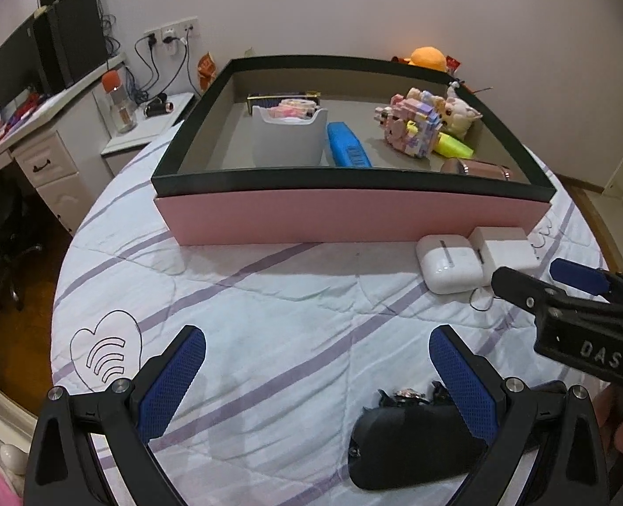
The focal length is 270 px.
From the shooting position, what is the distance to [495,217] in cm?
16.1

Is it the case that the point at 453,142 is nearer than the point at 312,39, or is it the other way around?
the point at 453,142

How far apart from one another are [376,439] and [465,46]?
1.392 metres

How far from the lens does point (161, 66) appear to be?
0.818 meters

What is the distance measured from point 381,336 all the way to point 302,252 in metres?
0.071

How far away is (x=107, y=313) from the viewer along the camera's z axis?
0.457 feet

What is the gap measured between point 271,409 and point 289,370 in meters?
0.023

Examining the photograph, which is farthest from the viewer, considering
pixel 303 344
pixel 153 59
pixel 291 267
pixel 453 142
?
pixel 153 59

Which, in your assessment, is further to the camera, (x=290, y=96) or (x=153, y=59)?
(x=153, y=59)

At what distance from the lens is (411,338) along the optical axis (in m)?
0.142

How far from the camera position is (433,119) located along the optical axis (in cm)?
19.1

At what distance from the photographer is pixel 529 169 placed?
165 mm

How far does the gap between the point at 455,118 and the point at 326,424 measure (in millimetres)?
289

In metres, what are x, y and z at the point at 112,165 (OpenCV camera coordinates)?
(-0.768, -0.331, 0.796)

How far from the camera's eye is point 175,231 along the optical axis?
0.162 meters

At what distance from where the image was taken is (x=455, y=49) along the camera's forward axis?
0.824 meters

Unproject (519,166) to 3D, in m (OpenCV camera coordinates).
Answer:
(0.182, -0.075, 0.177)

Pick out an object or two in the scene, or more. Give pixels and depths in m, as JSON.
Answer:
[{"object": "black pouch", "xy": [409, 448], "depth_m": 0.093}]
